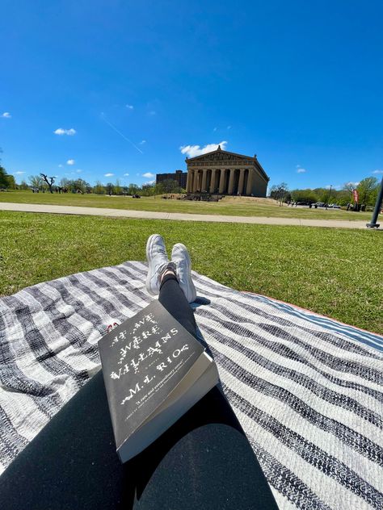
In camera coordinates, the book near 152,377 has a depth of 0.370 m.
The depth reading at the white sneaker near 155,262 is 0.956 m.
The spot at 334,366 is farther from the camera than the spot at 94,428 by 0.176 m.
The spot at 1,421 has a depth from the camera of 0.470 m.
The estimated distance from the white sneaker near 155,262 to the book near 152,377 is 0.605 m.
